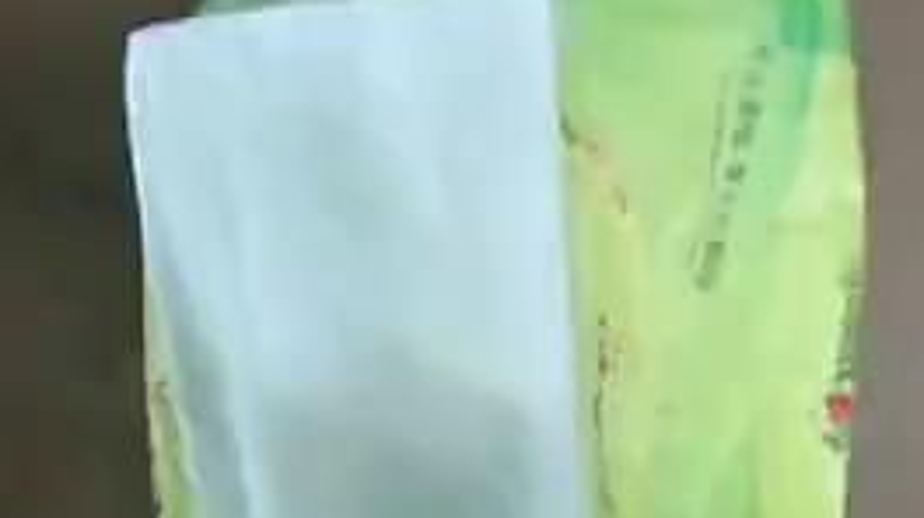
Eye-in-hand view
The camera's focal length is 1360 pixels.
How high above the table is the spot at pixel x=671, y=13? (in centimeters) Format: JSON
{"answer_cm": 5.0}
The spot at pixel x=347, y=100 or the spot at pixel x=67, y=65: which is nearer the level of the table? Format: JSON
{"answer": "spot at pixel x=67, y=65"}
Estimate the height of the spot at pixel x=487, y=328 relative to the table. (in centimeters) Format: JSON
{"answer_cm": 6.1}
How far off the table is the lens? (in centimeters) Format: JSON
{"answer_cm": 21.2}
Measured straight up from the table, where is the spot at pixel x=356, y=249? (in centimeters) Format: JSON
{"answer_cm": 6.0}
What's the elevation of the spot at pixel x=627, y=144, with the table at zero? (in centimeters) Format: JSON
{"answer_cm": 4.8}
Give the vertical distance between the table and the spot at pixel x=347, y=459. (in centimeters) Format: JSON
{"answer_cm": 6.3}
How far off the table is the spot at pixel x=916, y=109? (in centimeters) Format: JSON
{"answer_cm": 0.0}
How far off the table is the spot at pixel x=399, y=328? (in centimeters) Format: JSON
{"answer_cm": 6.1}
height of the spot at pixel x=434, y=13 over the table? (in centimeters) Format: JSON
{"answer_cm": 5.9}
